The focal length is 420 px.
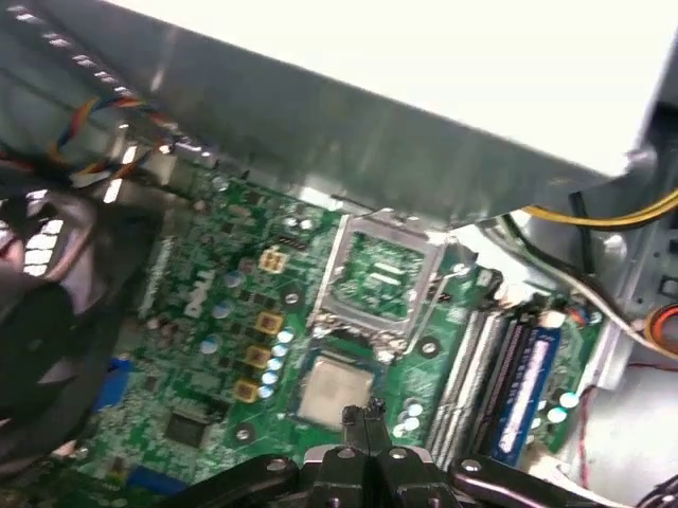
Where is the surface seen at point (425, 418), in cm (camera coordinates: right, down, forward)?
(4.5, 8.2, 21.5)

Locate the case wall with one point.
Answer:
(319, 137)

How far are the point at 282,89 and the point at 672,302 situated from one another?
233 mm

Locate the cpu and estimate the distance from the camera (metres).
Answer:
(332, 389), 0.212 metres

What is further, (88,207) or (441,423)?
(441,423)

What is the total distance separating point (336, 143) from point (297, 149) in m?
0.03

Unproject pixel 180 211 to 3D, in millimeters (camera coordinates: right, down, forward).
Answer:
(-77, -24, 205)

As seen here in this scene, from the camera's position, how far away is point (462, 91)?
3.01 inches

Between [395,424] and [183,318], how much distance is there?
12.3 centimetres

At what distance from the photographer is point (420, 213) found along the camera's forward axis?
0.624 feet

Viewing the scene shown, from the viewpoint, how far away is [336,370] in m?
0.21

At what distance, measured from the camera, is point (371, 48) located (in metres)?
0.08

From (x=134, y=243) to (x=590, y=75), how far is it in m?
0.15

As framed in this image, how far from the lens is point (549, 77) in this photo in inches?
2.98

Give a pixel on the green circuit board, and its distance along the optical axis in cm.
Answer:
(195, 302), 22.0 cm

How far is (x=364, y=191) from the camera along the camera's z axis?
0.18m

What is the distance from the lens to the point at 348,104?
0.09 meters

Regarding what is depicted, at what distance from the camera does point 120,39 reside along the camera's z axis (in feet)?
0.32

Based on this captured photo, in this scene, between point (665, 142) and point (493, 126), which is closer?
point (493, 126)
